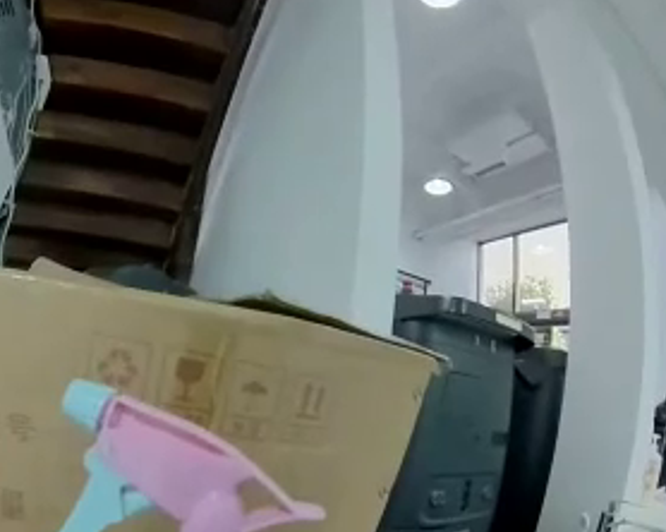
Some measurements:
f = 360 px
Tell me how much more distant the point at (274, 147) is than the point at (1, 327).
Options: 3.6ft | 5.9ft
3.6ft

Range to the point at (552, 432)?
Options: 39.9ft | 8.5ft | 18.4ft | 3.9ft
3.9ft

Compare the point at (528, 485) with the point at (142, 161): which one is closer to the camera?
Options: the point at (528, 485) | the point at (142, 161)
the point at (528, 485)

Less than 10ft from the camera: is that where the point at (482, 221) is?
Options: No | Yes
No

How far back from the lens is the point at (418, 226)?
Options: 5.0ft | 24.3ft | 53.4ft | 11.1ft
24.3ft

Find the real distance, not the image one, between the point at (142, 161) and the point at (528, 485).
Options: 4.2ft | 7.5ft
7.5ft

